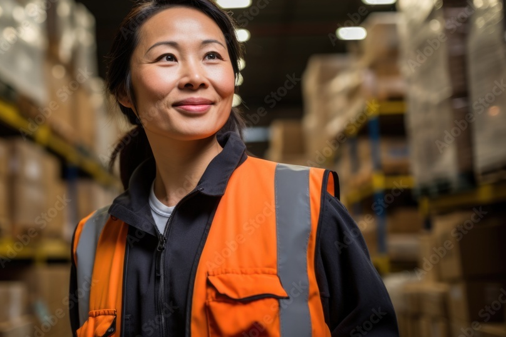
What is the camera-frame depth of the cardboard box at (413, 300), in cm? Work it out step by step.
Edge pixels: (415, 281), (411, 315)
Actual size across the view ≈ 24.7 cm
Size in the image = √((415 - 411)² + (315 - 281)²) = 34 px
Focal length ≈ 580 px
Depth = focal length × actual size / size in the image = 580 × 24.7 / 34 = 421.4 cm
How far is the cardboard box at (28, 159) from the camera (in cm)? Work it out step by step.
Edge pixels: (26, 139), (26, 179)
Actual size across the view ≈ 29.9 cm
Size in the image = 179 - 139 = 40 px
Depth = focal length × actual size / size in the image = 580 × 29.9 / 40 = 433.6 cm
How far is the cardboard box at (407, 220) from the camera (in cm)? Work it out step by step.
Edge pixels: (386, 220), (423, 220)
Actual size across the view ≈ 36.5 cm
Size in the image = 423 - 386 = 37 px
Depth = focal length × actual size / size in the image = 580 × 36.5 / 37 = 572.2 cm
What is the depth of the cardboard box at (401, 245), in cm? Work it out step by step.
Edge pixels: (387, 246), (419, 246)
Actual size across the view ≈ 31.3 cm
Size in the image = 419 - 387 = 32 px
Depth = focal length × actual size / size in the image = 580 × 31.3 / 32 = 567.3 cm
